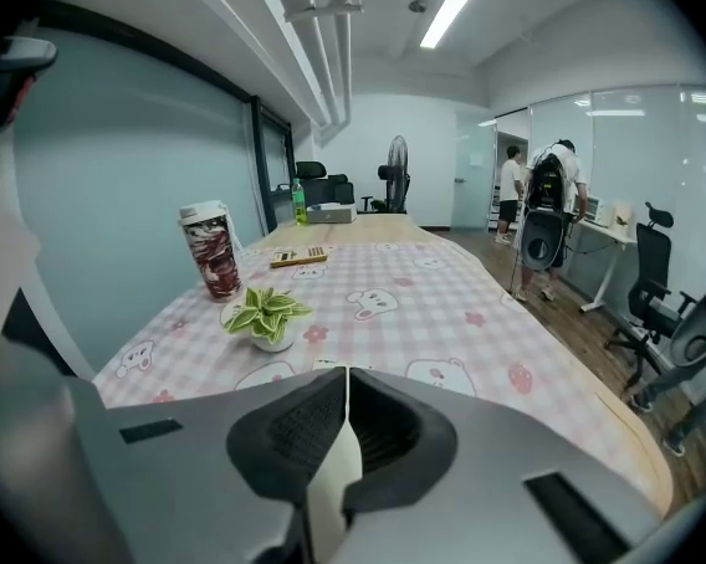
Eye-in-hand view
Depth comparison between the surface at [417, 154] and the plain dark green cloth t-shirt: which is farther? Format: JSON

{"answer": null}

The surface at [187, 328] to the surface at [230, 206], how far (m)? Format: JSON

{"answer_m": 1.12}

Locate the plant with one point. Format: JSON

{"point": [269, 316]}

